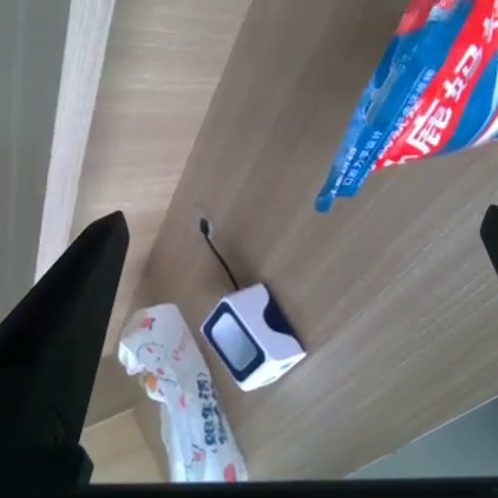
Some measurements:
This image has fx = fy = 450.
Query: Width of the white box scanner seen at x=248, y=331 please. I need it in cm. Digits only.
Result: 9.9
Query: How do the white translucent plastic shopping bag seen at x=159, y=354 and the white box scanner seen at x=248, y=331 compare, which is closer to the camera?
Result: white box scanner
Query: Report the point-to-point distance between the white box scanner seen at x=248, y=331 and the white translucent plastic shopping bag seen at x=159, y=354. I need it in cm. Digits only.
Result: 20.0
